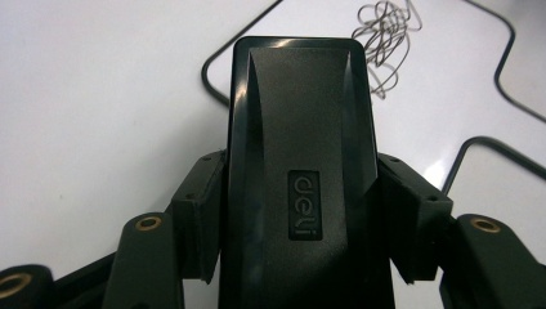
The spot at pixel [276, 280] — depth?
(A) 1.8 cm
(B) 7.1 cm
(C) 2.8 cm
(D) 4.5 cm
B
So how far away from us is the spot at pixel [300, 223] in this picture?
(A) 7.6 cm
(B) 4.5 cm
A
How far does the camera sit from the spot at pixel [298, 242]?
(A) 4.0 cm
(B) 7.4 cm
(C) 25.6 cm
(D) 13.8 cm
B
